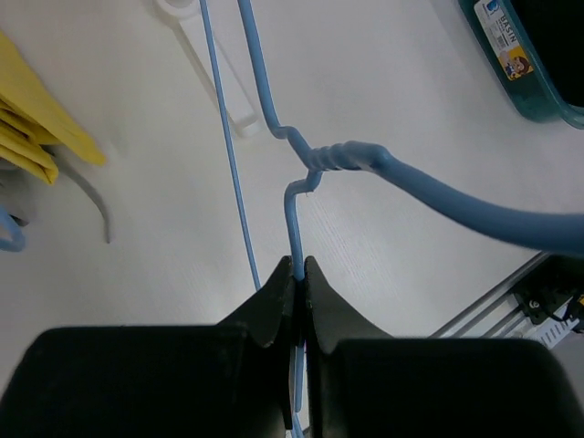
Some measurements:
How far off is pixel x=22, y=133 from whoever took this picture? Maybe 0.321 metres.
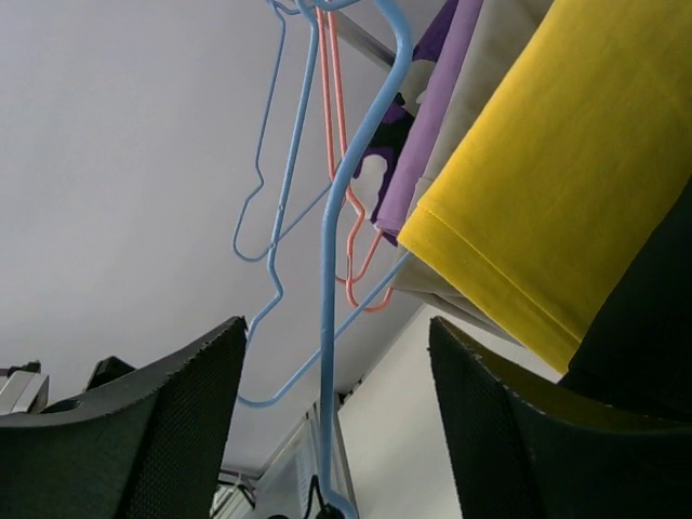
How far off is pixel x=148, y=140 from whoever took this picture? Maybe 0.554 metres.
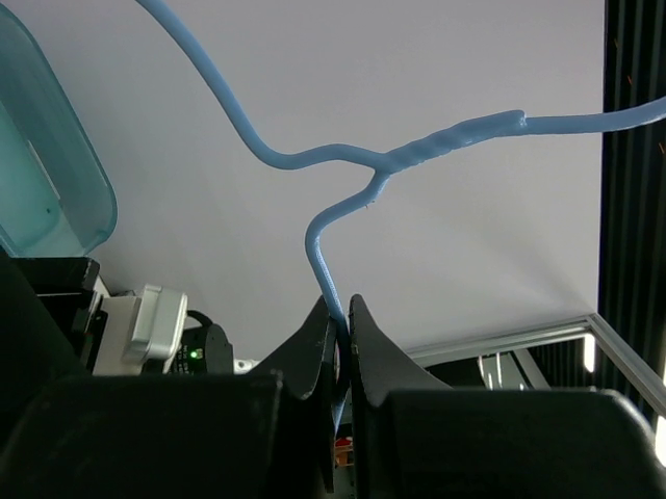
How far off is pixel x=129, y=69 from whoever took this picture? Maybe 0.645 metres.
